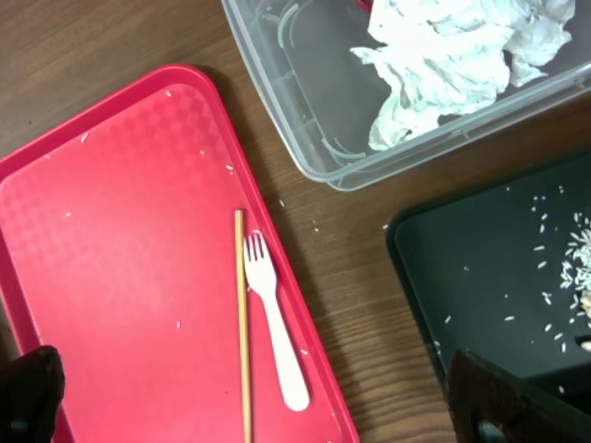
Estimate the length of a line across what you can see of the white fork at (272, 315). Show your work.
True size ~ 15.9 cm
Edge pixels: (249, 237), (300, 410)
Apparent size = sqrt((300 - 249)**2 + (410 - 237)**2) = 180 px
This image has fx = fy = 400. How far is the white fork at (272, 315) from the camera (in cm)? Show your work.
Depth = focal length * true size / apparent size = 400 * 15.9 / 180 = 35.3 cm
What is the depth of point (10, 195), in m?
0.430
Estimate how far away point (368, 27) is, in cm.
30.3
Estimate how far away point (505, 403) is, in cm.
7.3
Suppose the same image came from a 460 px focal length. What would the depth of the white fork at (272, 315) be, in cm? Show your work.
Depth = focal length * true size / apparent size = 460 * 15.9 / 180 = 40.6 cm
